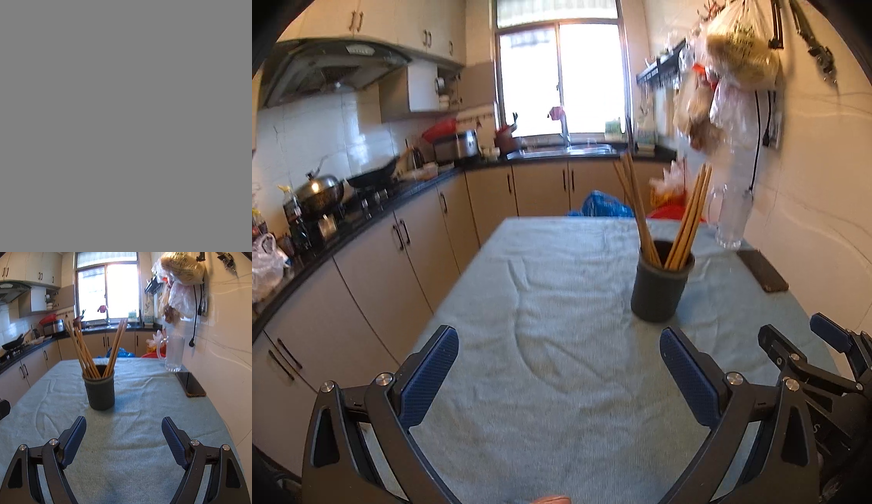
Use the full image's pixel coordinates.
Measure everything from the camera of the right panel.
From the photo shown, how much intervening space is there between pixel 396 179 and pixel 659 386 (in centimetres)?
147.3

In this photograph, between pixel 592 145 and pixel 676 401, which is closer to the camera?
pixel 676 401

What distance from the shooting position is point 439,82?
1.294 metres

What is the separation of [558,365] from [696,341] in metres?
0.198

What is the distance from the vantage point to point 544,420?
8.37 inches

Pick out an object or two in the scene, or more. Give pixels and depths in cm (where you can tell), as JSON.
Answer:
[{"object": "black phone", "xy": [763, 269], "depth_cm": 39.2}, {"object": "stove counter", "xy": [368, 202], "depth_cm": 84.2}, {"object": "dark grey utensil holder", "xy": [661, 289], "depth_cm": 29.3}, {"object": "green cloth", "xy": [562, 349], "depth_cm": 29.9}, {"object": "glass pitcher", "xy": [731, 217]}]

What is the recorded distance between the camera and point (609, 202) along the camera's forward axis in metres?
0.988

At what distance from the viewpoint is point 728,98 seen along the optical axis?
497 mm

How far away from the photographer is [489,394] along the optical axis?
23.8cm

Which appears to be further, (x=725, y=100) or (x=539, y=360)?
(x=725, y=100)

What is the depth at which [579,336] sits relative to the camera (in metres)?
0.316

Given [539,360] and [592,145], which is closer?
[539,360]

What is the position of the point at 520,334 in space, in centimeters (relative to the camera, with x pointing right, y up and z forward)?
(-5.7, -10.7, 32.4)

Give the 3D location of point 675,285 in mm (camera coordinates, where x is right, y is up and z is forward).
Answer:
(153, -35, 287)

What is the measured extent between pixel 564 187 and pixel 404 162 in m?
1.228

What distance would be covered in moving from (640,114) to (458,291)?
1.854m

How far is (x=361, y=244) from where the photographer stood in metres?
0.685

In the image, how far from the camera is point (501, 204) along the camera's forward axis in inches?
63.35
